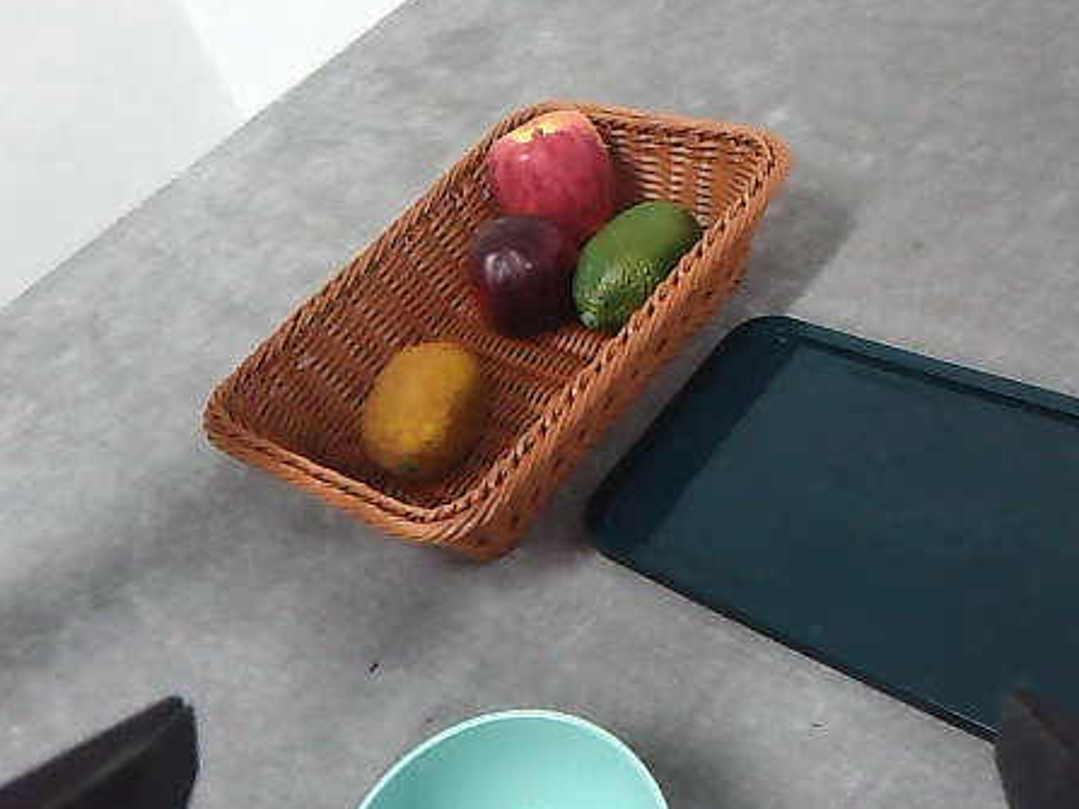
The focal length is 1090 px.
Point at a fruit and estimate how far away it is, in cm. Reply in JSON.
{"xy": [643, 242], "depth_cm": 54.0}
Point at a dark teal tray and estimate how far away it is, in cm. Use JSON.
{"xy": [966, 537], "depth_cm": 44.6}
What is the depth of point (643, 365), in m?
0.533
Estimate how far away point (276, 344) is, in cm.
55.8
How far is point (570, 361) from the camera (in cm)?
57.0
